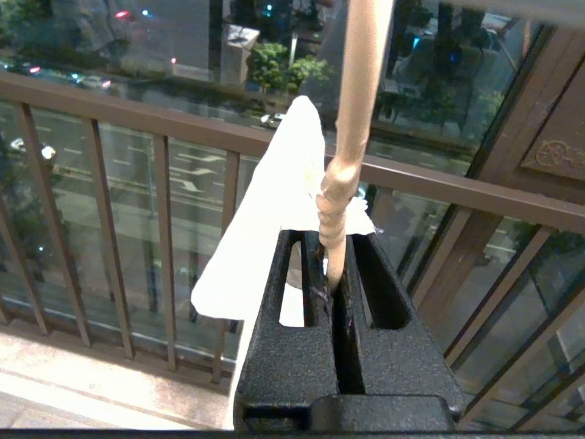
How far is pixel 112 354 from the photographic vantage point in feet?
3.813

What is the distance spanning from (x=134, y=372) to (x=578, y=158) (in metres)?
1.196

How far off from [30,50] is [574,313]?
107.0cm

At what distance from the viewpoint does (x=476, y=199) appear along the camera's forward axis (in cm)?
58.3

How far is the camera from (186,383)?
114.6 cm

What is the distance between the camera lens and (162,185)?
74.7 centimetres

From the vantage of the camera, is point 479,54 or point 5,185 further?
point 5,185

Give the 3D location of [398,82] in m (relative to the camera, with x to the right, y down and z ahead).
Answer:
(0.153, -0.201, 0.575)

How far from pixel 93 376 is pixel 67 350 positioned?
0.127 meters

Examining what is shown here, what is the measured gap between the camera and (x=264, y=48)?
1.912ft

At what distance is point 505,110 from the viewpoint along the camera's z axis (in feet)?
1.840

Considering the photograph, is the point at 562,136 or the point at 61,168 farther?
the point at 61,168

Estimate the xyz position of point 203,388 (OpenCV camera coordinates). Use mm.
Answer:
(-259, 488, 1134)

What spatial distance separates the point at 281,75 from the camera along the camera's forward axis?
1.972 feet

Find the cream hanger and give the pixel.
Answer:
(353, 122)

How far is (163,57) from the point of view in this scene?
624mm

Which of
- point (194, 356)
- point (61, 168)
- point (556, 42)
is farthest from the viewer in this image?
point (194, 356)

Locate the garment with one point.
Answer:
(269, 231)

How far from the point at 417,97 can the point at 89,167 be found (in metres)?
0.612
